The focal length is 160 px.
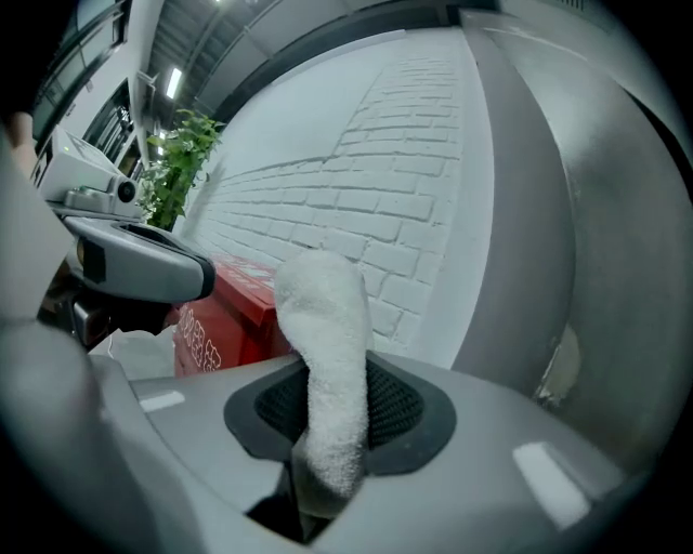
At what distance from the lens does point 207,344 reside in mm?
182

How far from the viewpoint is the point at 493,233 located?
0.722 feet

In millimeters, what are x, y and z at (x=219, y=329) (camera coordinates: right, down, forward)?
(-160, 75, 171)

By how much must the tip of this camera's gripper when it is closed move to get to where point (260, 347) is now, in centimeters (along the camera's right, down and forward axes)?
(-7.5, 2.2, 3.3)

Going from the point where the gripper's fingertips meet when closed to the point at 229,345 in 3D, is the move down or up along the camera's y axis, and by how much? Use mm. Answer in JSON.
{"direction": "down", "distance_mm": 35}

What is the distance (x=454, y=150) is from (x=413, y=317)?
1.373 feet

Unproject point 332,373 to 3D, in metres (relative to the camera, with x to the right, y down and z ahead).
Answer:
(-0.006, 0.050, 0.072)

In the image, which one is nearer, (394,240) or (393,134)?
(394,240)

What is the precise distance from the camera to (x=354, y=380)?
0.242ft

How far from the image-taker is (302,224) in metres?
0.472

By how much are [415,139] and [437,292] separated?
421 mm

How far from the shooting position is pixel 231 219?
72.0 centimetres

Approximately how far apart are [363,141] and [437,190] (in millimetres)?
307

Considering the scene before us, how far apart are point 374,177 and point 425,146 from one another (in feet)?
0.549

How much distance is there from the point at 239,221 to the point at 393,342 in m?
0.784

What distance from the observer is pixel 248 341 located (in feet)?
0.474

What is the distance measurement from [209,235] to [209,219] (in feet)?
0.574

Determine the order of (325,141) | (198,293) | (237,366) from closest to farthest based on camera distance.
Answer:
(198,293) → (237,366) → (325,141)

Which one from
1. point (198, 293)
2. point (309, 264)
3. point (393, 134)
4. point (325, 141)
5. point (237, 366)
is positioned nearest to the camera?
point (198, 293)

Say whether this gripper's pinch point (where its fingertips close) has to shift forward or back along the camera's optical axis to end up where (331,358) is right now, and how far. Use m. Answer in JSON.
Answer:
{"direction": "back", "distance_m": 0.030}

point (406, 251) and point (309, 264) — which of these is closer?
point (309, 264)

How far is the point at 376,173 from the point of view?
39.5cm

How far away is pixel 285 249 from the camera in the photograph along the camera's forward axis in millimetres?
483

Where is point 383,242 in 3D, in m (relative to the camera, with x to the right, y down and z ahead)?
(0.085, -0.062, 0.350)

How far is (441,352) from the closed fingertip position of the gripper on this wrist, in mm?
228

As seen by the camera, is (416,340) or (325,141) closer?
(416,340)

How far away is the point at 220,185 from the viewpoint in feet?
3.166
